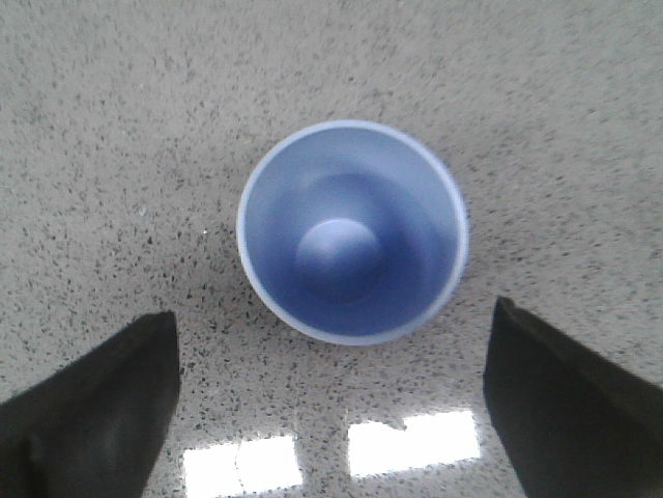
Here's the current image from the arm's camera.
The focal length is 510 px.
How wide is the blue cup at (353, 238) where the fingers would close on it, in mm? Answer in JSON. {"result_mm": 77}
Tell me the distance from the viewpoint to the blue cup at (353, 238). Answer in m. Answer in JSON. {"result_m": 0.279}
